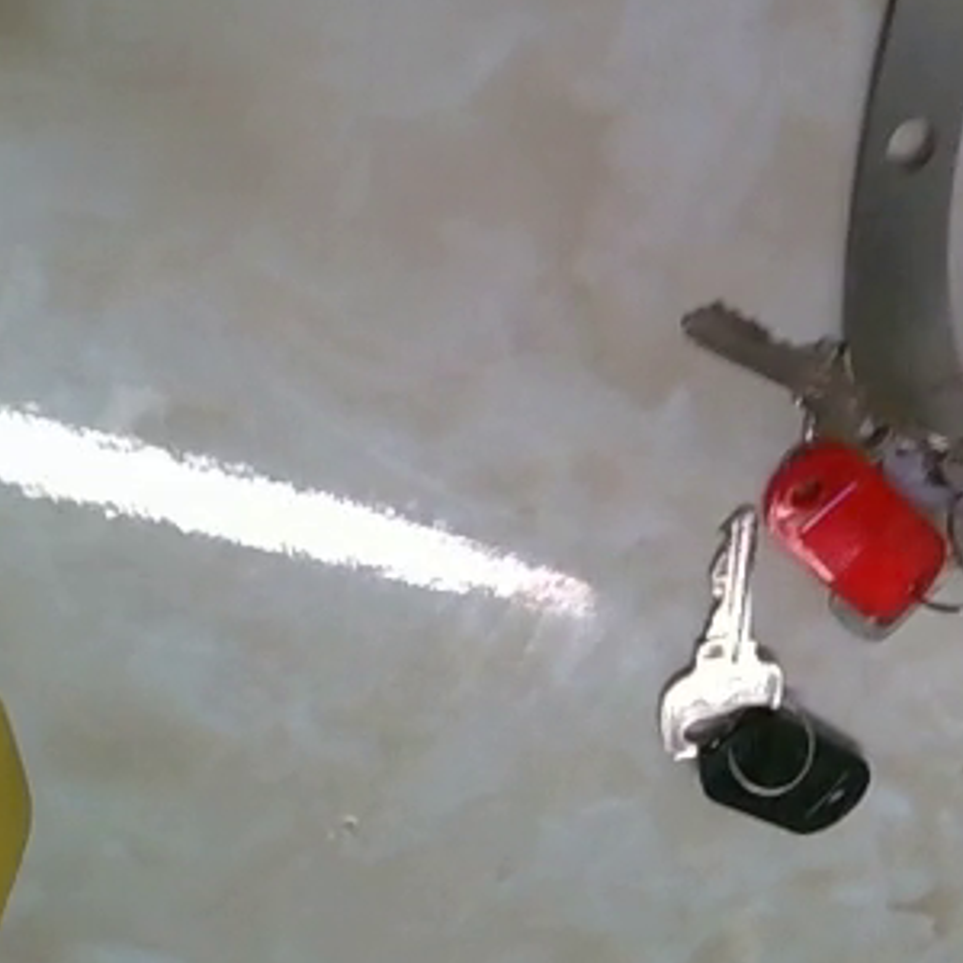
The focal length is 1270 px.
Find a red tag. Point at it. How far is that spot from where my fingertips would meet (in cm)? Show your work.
Where the fingertips would meet: pixel (641, 766), depth: about 9.4 cm
Red tag: pixel (839, 518), depth: about 23.3 cm
Ahead = object depth - fingertip depth = 23.3 - 9.4 = 13.9 cm
Right of the fingertips: about 3.8 cm
Down from the fingertips: about 0.5 cm
Straight-line distance = sqrt(ahead^2 + right^2 + down^2) = sqrt(13.9^2 + 3.8^2 + 0.5^2) = 14.4 cm
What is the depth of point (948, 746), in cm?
28.0
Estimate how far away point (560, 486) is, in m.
0.209
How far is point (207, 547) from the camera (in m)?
0.186
